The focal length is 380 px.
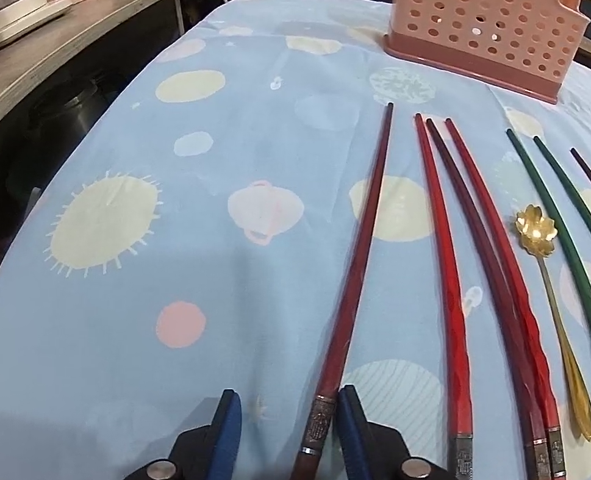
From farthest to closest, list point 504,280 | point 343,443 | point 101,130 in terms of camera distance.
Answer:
point 101,130 > point 504,280 > point 343,443

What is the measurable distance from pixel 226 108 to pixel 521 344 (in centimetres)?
21.7

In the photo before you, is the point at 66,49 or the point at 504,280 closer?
the point at 504,280

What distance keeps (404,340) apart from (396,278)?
28 millimetres

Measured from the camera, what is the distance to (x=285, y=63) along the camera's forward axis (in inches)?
11.03

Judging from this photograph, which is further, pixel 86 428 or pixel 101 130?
pixel 101 130

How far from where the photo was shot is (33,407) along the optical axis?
0.370 feet

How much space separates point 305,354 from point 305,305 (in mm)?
20

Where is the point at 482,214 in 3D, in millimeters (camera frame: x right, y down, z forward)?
(99, -16, 182)

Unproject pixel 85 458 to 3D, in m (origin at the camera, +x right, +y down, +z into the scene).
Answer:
(-0.076, 0.075, 0.102)

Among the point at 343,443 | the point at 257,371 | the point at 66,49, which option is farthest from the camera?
the point at 66,49

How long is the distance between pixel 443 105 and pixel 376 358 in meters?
0.204

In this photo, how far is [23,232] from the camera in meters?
0.176

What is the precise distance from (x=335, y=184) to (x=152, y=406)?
13.3 cm

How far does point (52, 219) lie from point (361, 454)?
0.193m

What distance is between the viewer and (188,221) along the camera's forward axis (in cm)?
17.1

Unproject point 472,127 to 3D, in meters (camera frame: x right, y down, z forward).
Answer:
(0.123, -0.083, 0.236)

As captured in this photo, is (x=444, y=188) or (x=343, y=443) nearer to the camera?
(x=343, y=443)

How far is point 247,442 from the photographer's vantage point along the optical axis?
0.110 m

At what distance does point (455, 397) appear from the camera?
0.118m

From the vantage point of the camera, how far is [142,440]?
0.109 m

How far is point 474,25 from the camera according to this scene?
0.269 m

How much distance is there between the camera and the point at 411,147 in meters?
0.213
